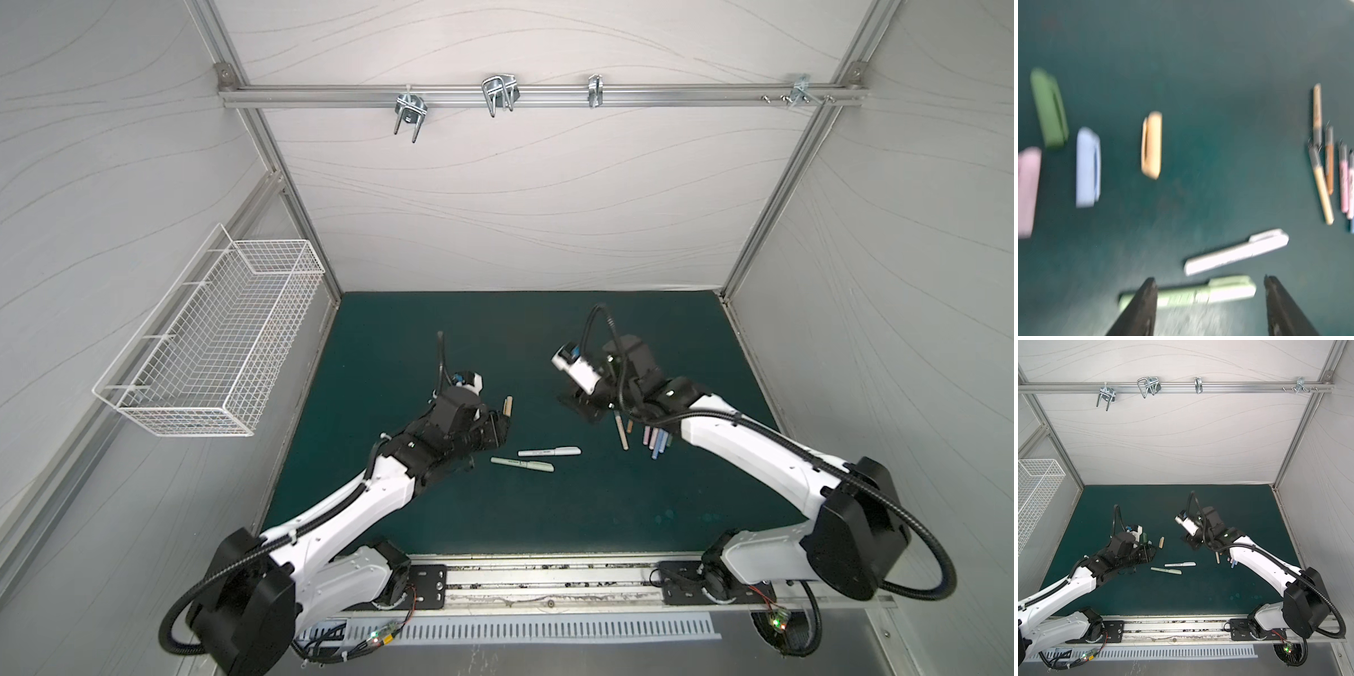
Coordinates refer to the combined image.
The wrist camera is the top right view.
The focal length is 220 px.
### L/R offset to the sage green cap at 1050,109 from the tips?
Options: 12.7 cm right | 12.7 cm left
12.7 cm left

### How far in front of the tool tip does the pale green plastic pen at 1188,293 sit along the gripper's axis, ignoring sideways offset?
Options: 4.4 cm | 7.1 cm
7.1 cm

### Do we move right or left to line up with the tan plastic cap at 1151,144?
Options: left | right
left

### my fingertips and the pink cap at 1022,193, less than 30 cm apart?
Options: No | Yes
Yes

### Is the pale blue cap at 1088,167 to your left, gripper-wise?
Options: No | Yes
Yes

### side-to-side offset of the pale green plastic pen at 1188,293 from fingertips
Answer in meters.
0.018 m left

